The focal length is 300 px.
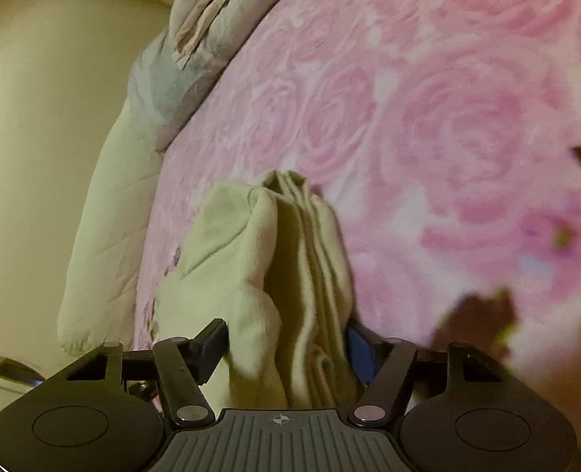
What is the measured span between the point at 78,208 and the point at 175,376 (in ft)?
3.798

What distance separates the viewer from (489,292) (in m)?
0.109

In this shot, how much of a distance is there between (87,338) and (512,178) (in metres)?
1.128

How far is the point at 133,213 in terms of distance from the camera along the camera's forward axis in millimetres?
940

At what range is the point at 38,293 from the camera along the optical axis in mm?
783

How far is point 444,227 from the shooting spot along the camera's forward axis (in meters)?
0.138

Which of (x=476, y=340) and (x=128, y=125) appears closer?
(x=476, y=340)

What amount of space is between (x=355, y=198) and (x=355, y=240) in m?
0.034

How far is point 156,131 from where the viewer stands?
0.924 m

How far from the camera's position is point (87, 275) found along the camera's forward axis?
0.830m

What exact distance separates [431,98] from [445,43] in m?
0.052

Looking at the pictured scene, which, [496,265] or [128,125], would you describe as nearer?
[496,265]

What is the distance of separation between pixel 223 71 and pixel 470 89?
67.5 cm

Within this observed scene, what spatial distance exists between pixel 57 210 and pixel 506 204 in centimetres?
123.5

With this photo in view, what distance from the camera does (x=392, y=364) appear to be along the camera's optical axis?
0.077 metres

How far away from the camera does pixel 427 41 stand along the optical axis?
0.169m

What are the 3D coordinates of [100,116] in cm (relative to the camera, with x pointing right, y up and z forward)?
(-79.5, 51.8, 100.1)

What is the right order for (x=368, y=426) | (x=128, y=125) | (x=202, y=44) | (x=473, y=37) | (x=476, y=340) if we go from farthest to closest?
(x=128, y=125), (x=202, y=44), (x=473, y=37), (x=476, y=340), (x=368, y=426)

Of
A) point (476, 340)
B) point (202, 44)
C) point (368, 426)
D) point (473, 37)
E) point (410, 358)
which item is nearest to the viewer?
point (368, 426)

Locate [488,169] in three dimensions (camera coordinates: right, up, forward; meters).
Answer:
(0.100, 0.034, 0.123)

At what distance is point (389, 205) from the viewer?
17.2cm

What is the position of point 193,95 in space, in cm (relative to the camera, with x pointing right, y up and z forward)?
(-26.5, 39.7, 73.4)

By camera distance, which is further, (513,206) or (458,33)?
(458,33)
